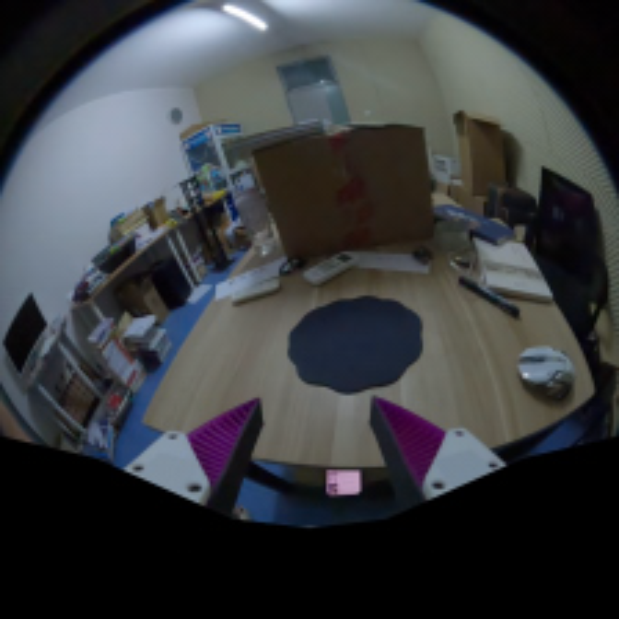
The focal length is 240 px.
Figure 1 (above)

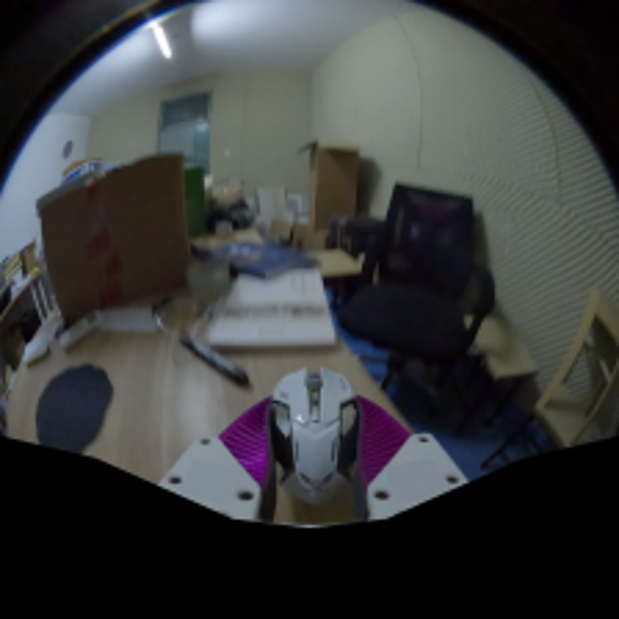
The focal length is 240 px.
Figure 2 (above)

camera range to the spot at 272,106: 272.9 cm
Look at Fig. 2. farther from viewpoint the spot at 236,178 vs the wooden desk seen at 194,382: the spot at 236,178
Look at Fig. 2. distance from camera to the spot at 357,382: 27.5 cm
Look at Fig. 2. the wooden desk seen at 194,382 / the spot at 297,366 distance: 13.2 cm
